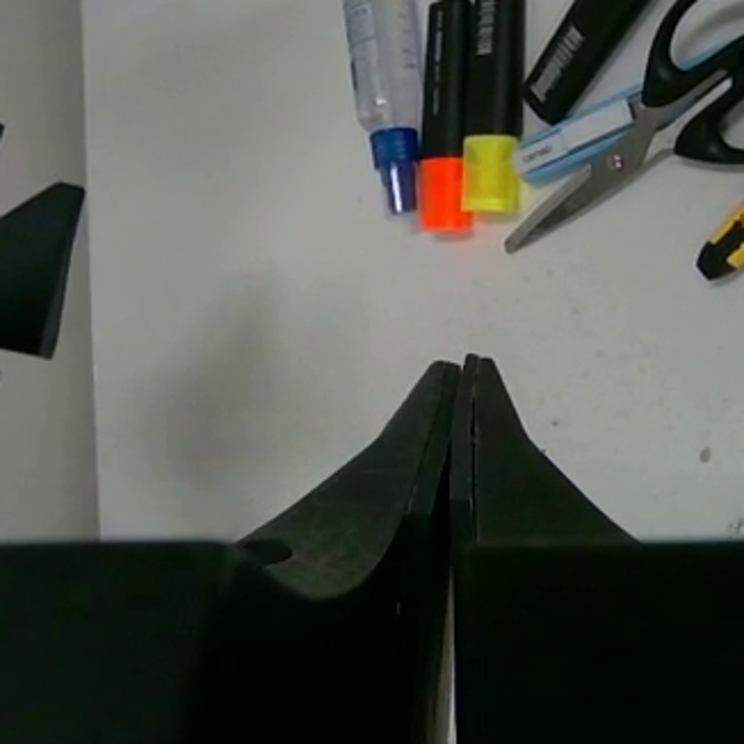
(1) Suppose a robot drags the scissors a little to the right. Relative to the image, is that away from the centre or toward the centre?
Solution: away from the centre
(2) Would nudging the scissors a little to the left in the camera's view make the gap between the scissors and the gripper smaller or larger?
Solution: smaller
